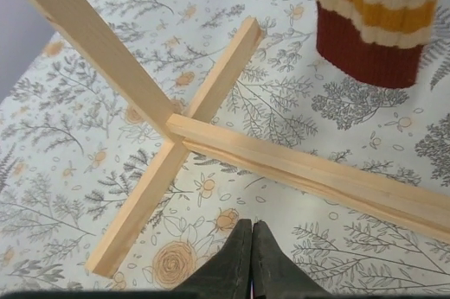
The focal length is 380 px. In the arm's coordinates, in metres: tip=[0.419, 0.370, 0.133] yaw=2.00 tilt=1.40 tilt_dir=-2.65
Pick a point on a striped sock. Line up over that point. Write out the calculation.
Striped sock: at (376, 6)
Where the gripper would land: (318, 295)
Error right in the image ≈ 0.065 m
Error up in the image ≈ 0.098 m
Image right, in the arm's axes = (cos(yaw), sin(yaw)) = (cos(2.00), sin(2.00)) = (-0.416, 0.909)
Image up, in the arm's axes = (-sin(yaw), cos(yaw)) = (-0.909, -0.416)
Move = error right · image right + error up · image up = 0.065 · (-0.416, 0.909) + 0.098 · (-0.909, -0.416) = (-0.116, 0.018) m
Goal = tip + move = (0.419, 0.370) + (-0.116, 0.018) = (0.303, 0.388) m
Length of the move = √((-0.116)² + 0.018²) = 0.117 m
Lined up to begin with (within 0.02 m)? 0.117 ≥ 0.02, so no
